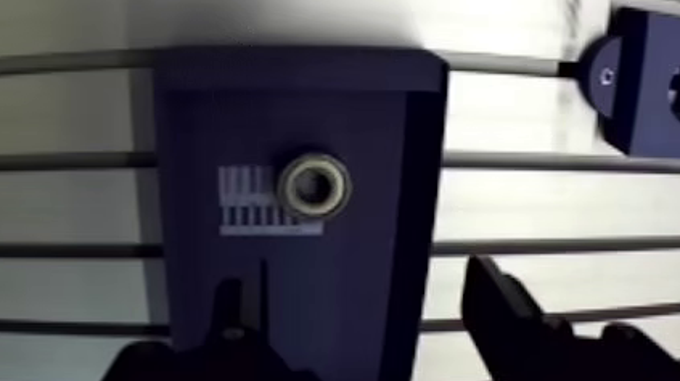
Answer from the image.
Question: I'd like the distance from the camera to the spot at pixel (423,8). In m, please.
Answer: roughly 0.280 meters

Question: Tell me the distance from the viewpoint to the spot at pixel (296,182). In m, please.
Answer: roughly 0.293 meters

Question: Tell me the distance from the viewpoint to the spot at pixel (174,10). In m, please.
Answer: roughly 0.264 meters

